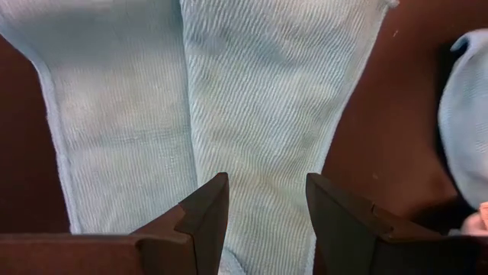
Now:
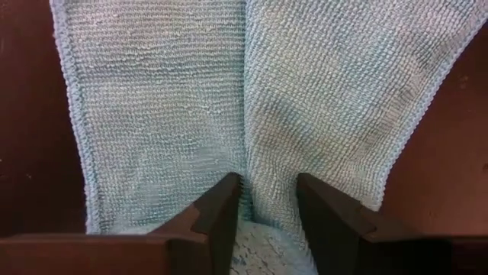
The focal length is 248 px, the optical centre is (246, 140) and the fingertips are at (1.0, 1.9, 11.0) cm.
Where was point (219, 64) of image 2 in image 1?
[172, 131]
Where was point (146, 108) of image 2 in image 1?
[118, 166]
